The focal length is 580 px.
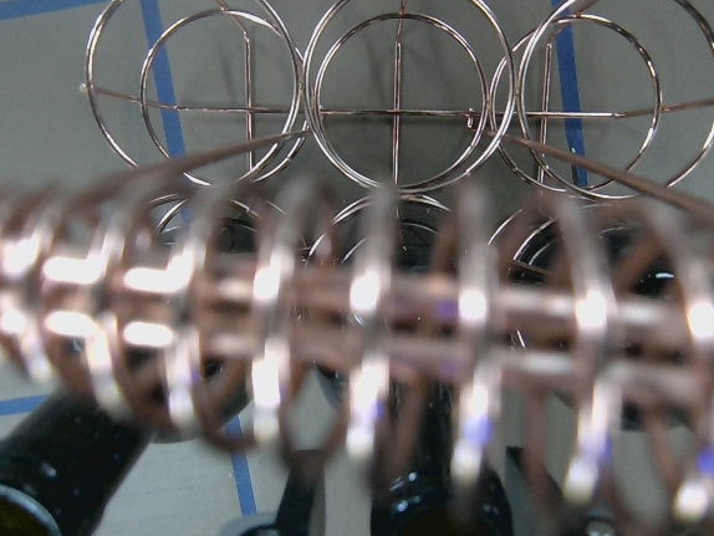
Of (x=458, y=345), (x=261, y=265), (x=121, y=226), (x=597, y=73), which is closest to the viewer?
(x=458, y=345)

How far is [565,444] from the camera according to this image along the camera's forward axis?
37.3 centimetres

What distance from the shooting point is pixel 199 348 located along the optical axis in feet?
0.41

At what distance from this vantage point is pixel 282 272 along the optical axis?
0.381 ft

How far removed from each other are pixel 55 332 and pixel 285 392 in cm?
5.5

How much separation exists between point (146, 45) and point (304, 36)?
0.302 feet

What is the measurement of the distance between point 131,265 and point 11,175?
281 mm

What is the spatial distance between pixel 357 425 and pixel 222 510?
0.32 metres

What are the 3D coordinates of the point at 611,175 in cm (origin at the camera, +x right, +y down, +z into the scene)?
(15.1, -5.5, 34.0)

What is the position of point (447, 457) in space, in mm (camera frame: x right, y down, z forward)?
(18, 37, 112)

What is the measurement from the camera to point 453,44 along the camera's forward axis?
335 mm

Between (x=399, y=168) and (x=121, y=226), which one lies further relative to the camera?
(x=399, y=168)

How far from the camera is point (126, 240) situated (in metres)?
0.13

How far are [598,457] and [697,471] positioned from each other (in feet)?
0.06

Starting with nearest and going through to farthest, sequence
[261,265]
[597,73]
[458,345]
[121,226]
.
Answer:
[458,345] < [261,265] < [121,226] < [597,73]

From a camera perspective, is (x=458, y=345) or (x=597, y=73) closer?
(x=458, y=345)

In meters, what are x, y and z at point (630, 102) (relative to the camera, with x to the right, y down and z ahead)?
(0.161, -0.098, 0.337)

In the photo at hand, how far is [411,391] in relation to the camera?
0.12 m

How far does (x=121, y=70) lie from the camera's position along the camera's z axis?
0.34 meters

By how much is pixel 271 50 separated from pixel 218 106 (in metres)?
0.04

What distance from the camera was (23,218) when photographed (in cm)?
12.6

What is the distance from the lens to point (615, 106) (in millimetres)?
338

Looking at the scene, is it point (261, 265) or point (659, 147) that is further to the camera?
point (659, 147)
